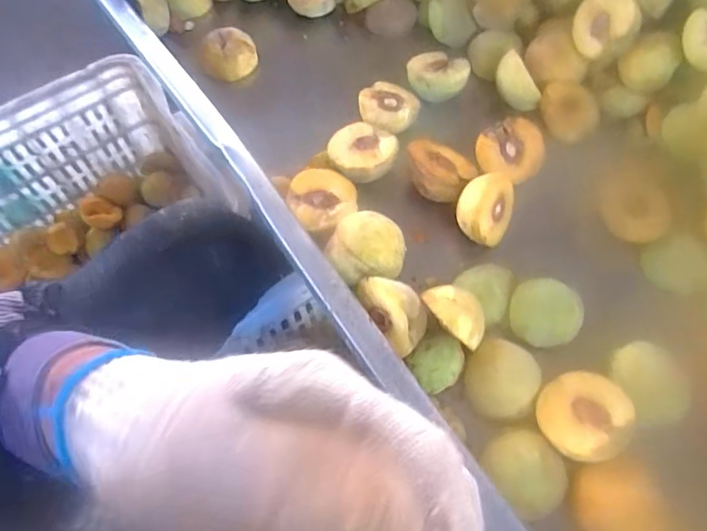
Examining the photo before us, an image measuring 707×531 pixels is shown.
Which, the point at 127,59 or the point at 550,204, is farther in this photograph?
the point at 127,59

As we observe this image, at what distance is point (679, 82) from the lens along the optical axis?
1.587 feet

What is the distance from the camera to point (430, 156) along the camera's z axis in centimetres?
49.0

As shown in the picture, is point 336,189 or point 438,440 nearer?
point 438,440

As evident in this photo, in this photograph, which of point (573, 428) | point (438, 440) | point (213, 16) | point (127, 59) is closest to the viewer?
point (438, 440)

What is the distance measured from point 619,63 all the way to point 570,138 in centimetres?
7.8

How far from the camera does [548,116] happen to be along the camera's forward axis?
53.5 cm

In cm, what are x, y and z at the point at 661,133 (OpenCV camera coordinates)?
(29.4, -12.6, 50.9)

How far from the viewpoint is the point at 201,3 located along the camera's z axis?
63.4 cm

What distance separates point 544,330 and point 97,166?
29.52 inches

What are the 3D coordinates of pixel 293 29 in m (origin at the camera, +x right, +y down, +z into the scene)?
(-0.069, -0.276, 0.629)

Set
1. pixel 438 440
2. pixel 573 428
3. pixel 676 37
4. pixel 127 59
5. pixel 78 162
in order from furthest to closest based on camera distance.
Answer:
pixel 78 162 → pixel 127 59 → pixel 676 37 → pixel 573 428 → pixel 438 440

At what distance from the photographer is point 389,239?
420 mm

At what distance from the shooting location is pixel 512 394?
39.4cm

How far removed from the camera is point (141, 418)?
158 millimetres

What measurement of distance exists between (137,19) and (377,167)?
311 mm

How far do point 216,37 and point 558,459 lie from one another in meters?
0.519

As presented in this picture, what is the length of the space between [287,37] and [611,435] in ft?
1.730

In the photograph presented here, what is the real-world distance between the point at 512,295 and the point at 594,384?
0.295 feet

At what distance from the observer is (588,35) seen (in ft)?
1.630

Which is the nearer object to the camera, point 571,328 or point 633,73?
point 571,328

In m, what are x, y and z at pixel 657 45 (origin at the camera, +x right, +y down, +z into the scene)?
(0.273, -0.197, 0.475)

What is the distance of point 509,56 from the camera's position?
1.702 feet
